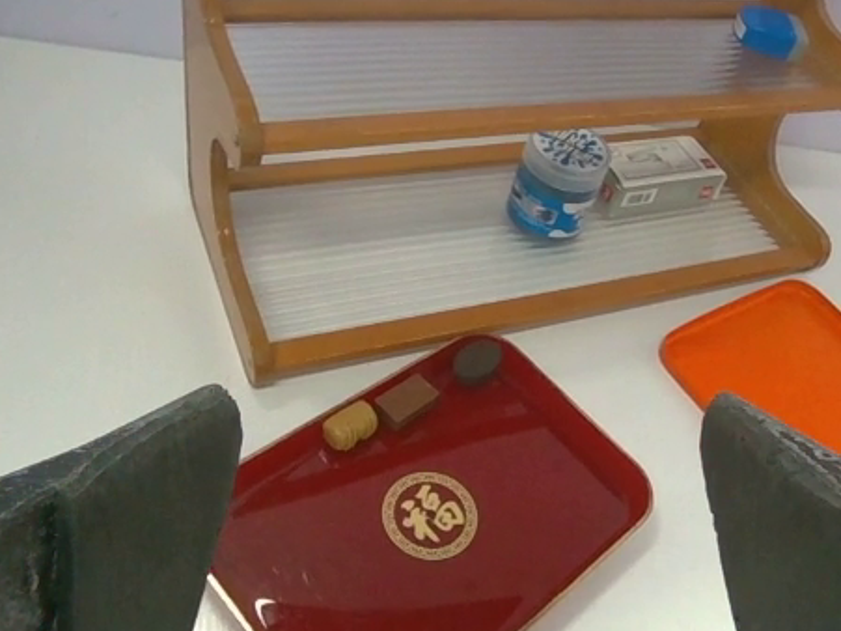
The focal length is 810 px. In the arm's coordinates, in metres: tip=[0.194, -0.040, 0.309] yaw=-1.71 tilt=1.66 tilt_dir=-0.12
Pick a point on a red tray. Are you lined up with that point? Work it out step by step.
Red tray: at (377, 611)
Going straight down, the gripper lands: below the image
Error right in the image ≈ 0.019 m
Error up in the image ≈ 0.089 m
Image right, in the arm's axes = (cos(yaw), sin(yaw)) = (cos(-1.71), sin(-1.71)) = (-0.139, -0.990)
Image up, in the arm's axes = (-sin(yaw), cos(yaw)) = (0.990, -0.139)
Move = error right × image right + error up × image up = 0.019 × (-0.139, -0.990) + 0.089 × (0.990, -0.139) = (0.085, -0.031) m
Goal = tip + move = (0.194, -0.040) + (0.085, -0.031) = (0.279, -0.071) m
Length of the move = √(0.085² + (-0.031)²) = 0.090 m
Lined up (within 0.02 m)? 0.090 ≥ 0.02, so no
